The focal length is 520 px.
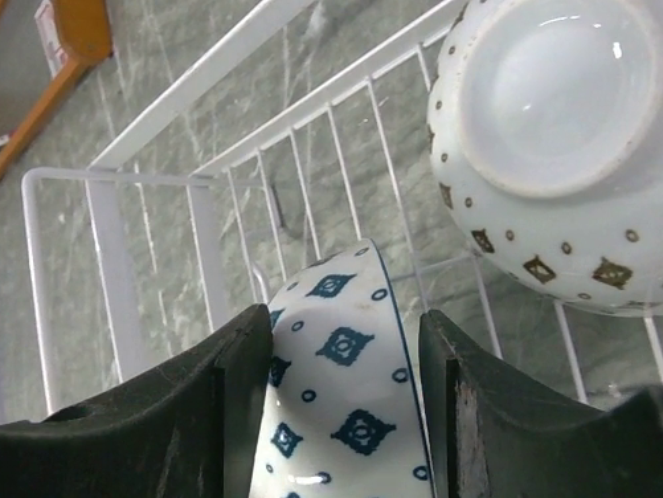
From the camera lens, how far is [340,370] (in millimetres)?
135

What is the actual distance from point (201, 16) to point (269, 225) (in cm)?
16.6

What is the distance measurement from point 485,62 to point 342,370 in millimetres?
85

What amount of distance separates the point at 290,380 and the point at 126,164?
38.8 centimetres

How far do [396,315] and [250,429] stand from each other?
46 millimetres

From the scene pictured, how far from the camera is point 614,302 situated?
132 millimetres

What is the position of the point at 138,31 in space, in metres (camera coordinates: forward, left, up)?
(0.445, 0.161, 0.181)

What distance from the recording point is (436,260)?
10.06 inches

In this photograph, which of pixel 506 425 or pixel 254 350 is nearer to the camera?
pixel 506 425

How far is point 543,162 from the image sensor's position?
116 mm

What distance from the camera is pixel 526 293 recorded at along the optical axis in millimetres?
224

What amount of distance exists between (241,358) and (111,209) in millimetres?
183

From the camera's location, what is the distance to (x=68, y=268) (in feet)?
1.90

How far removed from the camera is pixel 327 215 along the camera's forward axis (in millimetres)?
305

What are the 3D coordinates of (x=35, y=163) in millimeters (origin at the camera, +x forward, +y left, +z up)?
(629, 346, 100)

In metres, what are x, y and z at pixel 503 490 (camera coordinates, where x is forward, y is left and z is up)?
(0.061, -0.021, -0.029)

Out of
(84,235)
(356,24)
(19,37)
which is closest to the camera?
(356,24)

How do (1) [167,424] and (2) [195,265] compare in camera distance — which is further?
(2) [195,265]

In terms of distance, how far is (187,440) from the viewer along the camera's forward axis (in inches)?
3.11

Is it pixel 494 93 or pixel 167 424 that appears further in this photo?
pixel 494 93

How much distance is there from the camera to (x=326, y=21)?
11.72 inches

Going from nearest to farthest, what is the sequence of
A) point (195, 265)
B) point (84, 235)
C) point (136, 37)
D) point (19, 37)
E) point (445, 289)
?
point (445, 289)
point (195, 265)
point (136, 37)
point (84, 235)
point (19, 37)

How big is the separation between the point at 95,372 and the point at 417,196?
0.43 meters
